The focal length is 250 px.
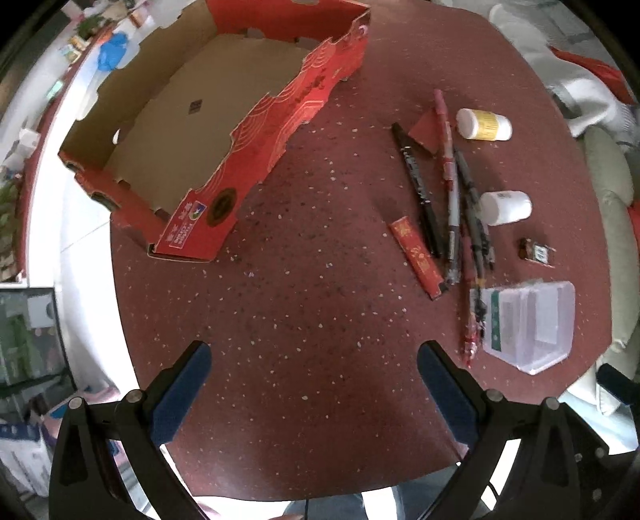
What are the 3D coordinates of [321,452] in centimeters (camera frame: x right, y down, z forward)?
(0.7, 19.3, 21.1)

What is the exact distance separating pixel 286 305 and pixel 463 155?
252 mm

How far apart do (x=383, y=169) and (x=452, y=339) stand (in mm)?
185

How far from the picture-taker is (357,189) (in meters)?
0.228

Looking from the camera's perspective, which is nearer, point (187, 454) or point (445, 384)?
point (445, 384)

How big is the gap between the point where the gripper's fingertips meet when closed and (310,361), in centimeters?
10.1

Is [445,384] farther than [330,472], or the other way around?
[330,472]

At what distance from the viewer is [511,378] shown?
7.86 inches

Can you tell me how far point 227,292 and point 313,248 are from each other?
93mm

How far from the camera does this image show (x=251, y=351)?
0.224 metres

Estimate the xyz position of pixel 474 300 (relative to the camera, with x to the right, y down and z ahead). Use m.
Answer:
(0.156, 0.028, 0.203)

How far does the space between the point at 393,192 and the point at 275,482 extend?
353mm

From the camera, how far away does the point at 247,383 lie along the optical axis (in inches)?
8.69

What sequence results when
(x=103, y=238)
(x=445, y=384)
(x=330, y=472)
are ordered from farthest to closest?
(x=103, y=238), (x=330, y=472), (x=445, y=384)

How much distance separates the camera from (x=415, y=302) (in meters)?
0.216

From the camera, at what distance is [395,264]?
221 millimetres

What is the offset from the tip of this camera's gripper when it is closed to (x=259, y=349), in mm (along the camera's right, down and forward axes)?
(-52, 40, 93)

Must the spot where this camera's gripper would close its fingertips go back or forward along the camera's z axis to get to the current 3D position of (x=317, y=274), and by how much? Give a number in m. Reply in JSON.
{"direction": "forward", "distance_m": 0.094}

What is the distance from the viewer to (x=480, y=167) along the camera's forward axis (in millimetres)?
218

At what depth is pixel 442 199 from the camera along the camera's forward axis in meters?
0.219

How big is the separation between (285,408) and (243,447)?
7.9 cm

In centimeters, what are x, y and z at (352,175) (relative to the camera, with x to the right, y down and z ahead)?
(3.8, -9.6, 22.9)

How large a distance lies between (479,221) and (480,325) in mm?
103

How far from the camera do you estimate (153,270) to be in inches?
9.44

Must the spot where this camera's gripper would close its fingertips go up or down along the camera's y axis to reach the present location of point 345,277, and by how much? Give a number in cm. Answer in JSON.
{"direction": "up", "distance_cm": 2.9}

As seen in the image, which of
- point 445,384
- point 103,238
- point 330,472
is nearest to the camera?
point 445,384

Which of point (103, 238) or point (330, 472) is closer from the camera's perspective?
point (330, 472)
